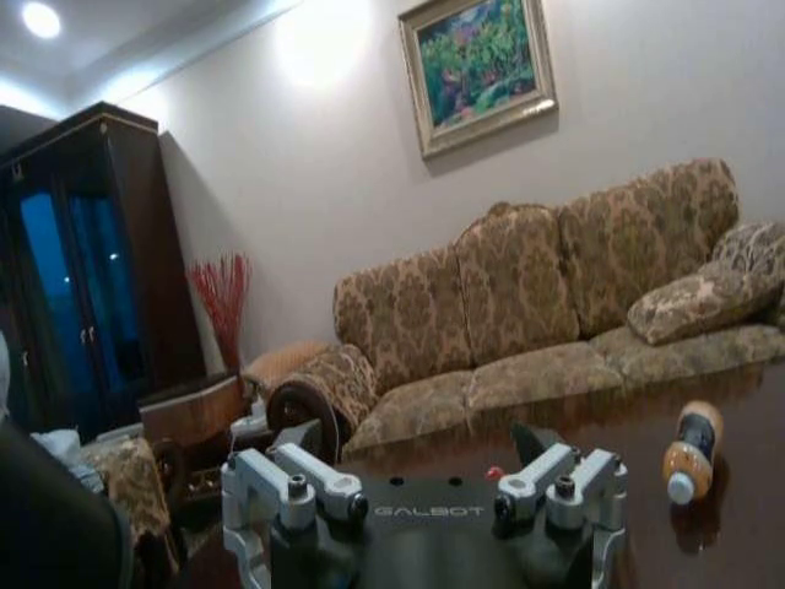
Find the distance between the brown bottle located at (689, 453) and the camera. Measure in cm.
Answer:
61.7
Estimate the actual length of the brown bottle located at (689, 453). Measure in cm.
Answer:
18.4
